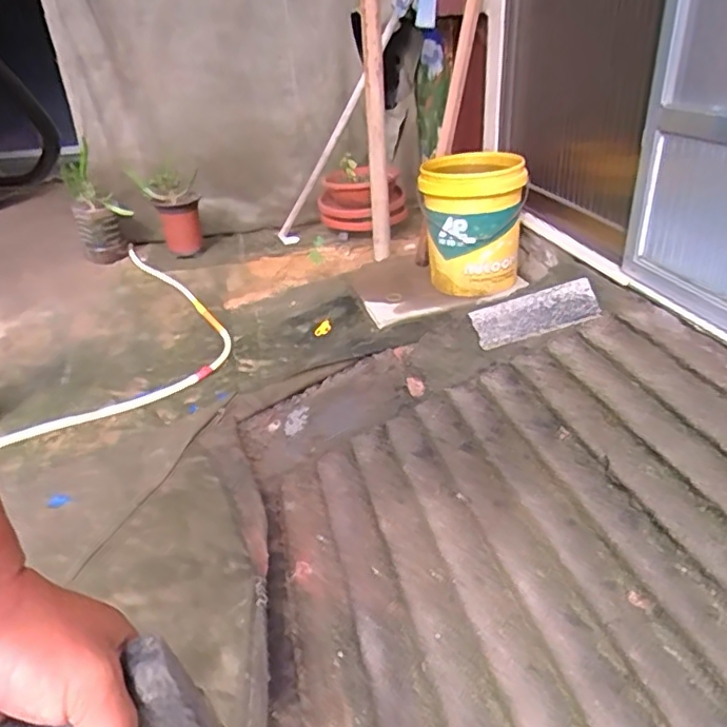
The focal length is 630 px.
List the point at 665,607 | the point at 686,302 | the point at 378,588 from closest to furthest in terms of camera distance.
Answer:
the point at 665,607, the point at 378,588, the point at 686,302

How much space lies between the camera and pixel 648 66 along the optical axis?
1634 mm

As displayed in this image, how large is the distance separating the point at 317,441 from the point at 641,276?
80.2 cm

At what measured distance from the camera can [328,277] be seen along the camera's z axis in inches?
85.47

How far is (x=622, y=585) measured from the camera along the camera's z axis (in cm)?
88.0

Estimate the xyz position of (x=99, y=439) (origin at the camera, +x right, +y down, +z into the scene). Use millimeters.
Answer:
(-687, 199, 1640)

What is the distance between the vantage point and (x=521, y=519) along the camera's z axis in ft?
3.421

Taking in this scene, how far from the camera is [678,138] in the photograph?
4.044 feet

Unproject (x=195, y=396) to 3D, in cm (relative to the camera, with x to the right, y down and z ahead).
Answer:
(-47.4, 9.4, 177.8)

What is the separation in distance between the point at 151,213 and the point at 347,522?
1.753 metres

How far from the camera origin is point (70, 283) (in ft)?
7.729

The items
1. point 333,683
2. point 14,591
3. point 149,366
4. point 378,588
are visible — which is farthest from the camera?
point 149,366

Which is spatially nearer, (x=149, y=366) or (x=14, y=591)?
(x=14, y=591)

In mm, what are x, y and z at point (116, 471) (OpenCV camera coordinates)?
(-591, 258, 1507)

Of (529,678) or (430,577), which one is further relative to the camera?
(430,577)

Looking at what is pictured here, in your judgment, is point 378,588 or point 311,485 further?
point 311,485

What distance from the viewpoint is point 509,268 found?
5.919 ft

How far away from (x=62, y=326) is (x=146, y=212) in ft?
2.045

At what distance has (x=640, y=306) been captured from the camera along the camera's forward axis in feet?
4.289

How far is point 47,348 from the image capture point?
2052mm

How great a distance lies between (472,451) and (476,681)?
0.434 meters

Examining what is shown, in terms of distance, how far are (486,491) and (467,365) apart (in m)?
0.390

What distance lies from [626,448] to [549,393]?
0.703 feet
